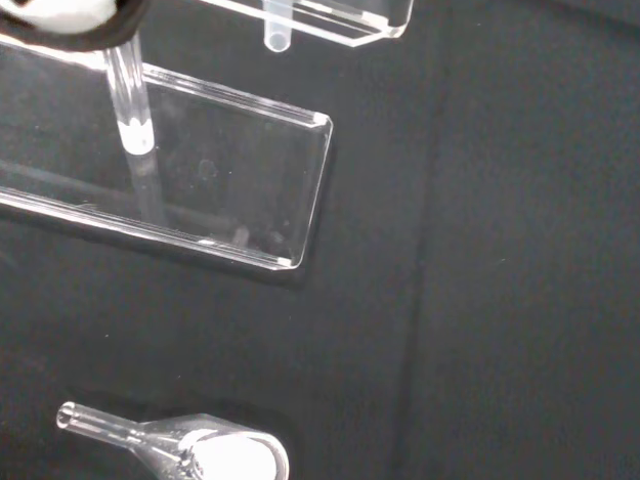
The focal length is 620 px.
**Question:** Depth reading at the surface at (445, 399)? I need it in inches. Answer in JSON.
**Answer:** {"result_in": 12.7}

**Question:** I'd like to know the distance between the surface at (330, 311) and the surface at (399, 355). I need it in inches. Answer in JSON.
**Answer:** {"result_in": 1.7}

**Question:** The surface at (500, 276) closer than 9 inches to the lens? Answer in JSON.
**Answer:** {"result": false}

